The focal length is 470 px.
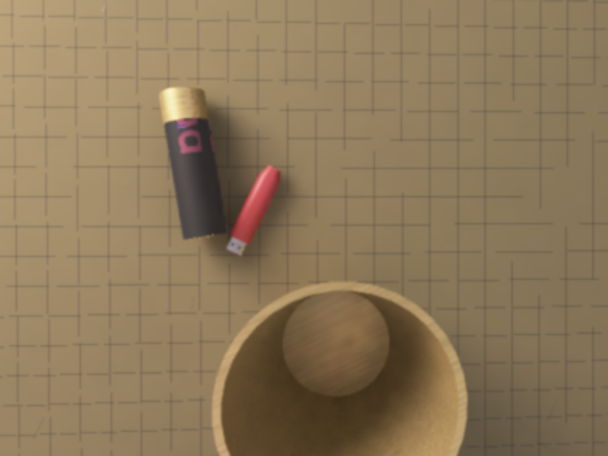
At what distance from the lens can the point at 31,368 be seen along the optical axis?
0.250 meters

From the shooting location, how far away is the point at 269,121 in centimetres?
24.1

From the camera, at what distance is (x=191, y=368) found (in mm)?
247

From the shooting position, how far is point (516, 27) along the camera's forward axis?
233mm

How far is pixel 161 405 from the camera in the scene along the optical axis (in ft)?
0.813

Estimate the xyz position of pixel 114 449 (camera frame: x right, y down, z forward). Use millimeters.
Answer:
(-94, 111, 250)

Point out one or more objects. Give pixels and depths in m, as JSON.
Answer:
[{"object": "cup", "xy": [338, 408], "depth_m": 0.228}, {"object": "plug", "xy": [254, 209], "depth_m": 0.234}, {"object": "battery", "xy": [193, 162], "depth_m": 0.223}]

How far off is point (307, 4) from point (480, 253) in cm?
15.7

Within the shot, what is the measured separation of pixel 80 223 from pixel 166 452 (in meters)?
0.123

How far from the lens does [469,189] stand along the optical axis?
23.7 centimetres

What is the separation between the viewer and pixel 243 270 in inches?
9.60

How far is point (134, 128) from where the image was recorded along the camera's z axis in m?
0.244

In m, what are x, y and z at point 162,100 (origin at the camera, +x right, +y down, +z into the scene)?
(-0.064, -0.060, 0.225)

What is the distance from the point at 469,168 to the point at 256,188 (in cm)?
11.0
